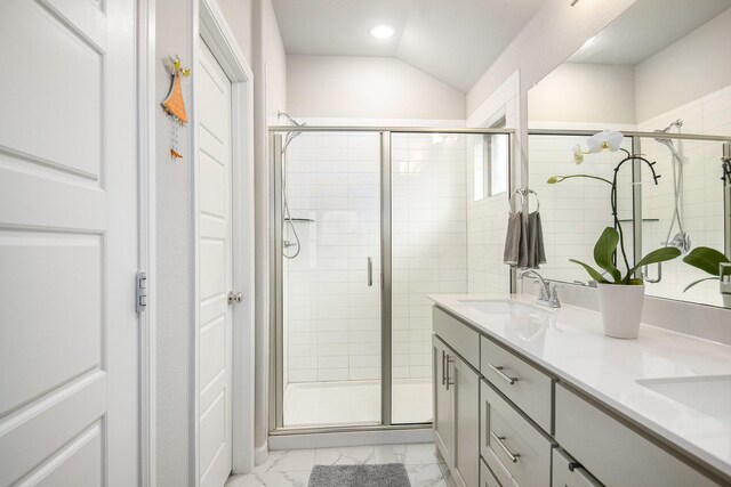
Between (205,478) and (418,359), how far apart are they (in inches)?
53.4

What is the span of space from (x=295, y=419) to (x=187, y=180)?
1702 mm

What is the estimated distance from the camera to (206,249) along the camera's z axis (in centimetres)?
151

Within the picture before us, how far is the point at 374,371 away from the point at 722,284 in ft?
5.81

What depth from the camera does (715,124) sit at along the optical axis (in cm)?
108

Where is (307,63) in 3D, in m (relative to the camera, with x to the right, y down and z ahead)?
(-0.48, -1.51, 3.07)

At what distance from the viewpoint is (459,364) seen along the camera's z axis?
160cm

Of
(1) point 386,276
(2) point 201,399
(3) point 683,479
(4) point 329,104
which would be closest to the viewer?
(3) point 683,479

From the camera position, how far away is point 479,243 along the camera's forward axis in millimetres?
2438

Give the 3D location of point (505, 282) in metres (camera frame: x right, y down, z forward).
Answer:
(0.88, 0.25, 2.32)

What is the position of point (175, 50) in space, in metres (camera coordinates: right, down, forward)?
(-0.55, -0.56, 1.07)

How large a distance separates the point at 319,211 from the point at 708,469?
2125mm

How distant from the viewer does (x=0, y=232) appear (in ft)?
1.80

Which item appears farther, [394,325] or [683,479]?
[394,325]

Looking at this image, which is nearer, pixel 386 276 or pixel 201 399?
pixel 201 399

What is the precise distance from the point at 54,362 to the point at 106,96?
1.73 feet

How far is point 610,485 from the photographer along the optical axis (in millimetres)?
722

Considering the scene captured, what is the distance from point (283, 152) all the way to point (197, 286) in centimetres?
134

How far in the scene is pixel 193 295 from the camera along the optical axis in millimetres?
1203

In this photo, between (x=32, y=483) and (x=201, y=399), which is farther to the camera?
(x=201, y=399)

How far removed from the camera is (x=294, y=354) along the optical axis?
241cm

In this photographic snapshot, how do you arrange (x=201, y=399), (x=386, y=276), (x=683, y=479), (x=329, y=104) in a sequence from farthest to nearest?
(x=329, y=104) → (x=386, y=276) → (x=201, y=399) → (x=683, y=479)

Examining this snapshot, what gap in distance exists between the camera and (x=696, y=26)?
1.13 meters
